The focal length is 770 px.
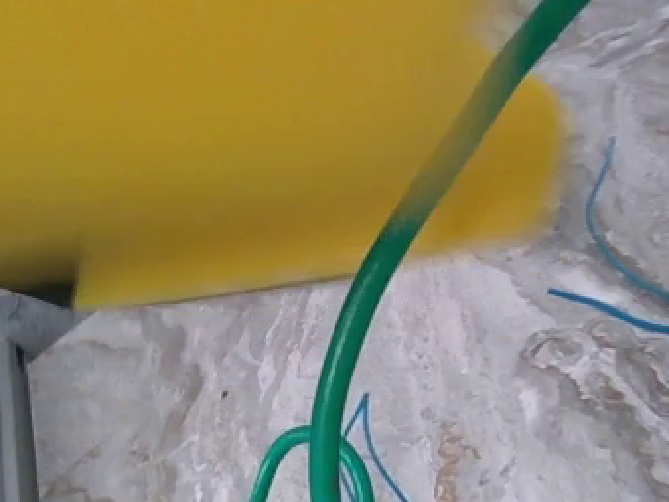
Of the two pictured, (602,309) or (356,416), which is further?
(356,416)

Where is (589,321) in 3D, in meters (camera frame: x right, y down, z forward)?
(0.114, 0.031, 0.341)

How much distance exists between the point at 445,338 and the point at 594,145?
14.1cm

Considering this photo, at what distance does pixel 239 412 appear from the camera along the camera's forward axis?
0.421 metres

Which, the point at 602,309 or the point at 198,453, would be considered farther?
the point at 198,453

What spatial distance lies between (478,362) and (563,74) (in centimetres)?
21.9

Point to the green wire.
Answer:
(336, 392)

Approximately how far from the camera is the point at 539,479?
0.984 ft

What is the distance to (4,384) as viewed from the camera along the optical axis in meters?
0.586

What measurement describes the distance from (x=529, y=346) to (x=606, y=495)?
83mm

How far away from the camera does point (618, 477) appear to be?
0.284 metres

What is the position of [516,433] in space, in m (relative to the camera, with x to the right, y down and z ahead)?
(0.076, 0.077, 0.320)

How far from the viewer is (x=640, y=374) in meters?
0.309

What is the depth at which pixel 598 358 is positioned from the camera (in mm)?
325

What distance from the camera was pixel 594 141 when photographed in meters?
0.424

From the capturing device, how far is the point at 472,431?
0.332 m

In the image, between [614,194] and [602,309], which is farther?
[614,194]

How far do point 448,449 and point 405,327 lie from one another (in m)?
0.083
